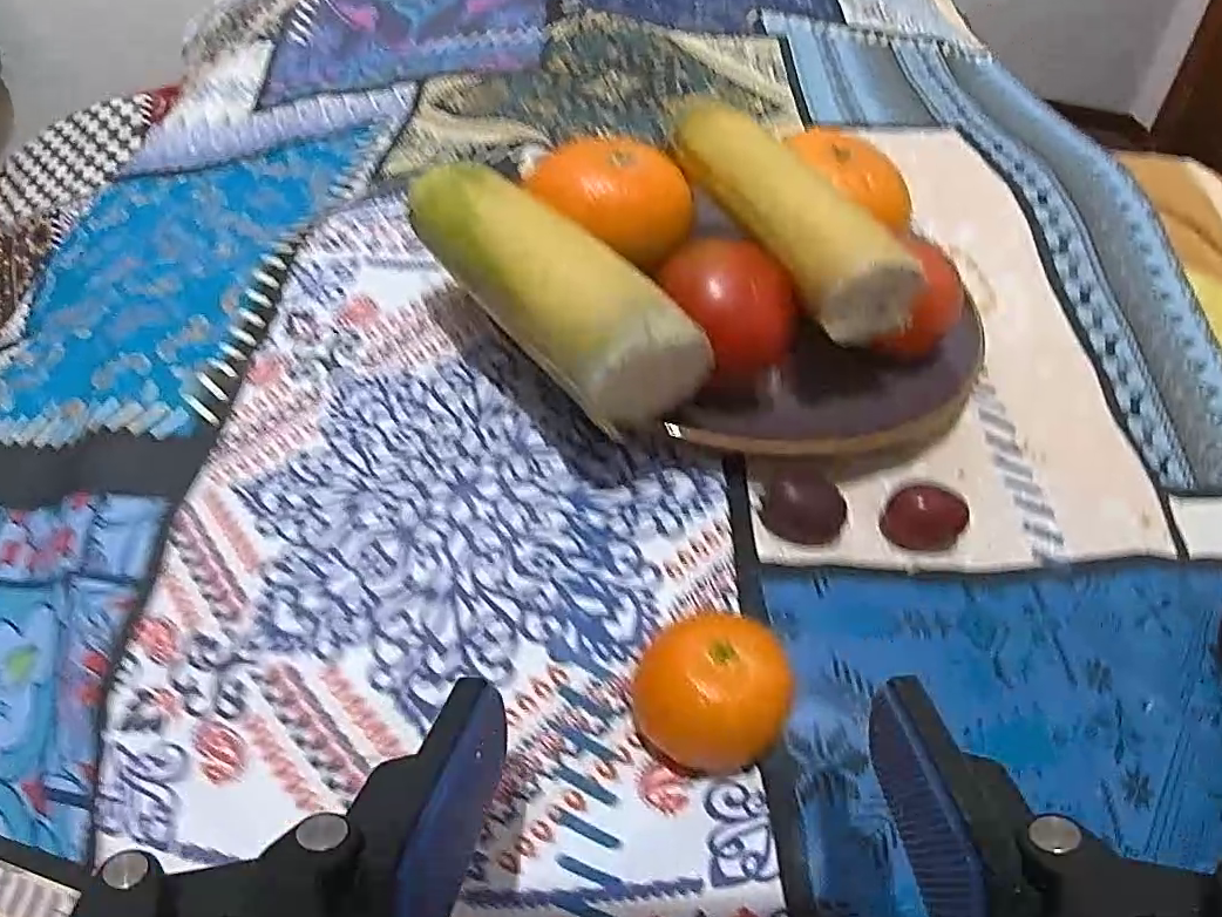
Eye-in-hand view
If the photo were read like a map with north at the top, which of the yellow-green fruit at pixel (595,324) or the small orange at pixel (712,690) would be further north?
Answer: the yellow-green fruit
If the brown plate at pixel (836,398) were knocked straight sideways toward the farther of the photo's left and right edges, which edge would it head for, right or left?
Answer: left
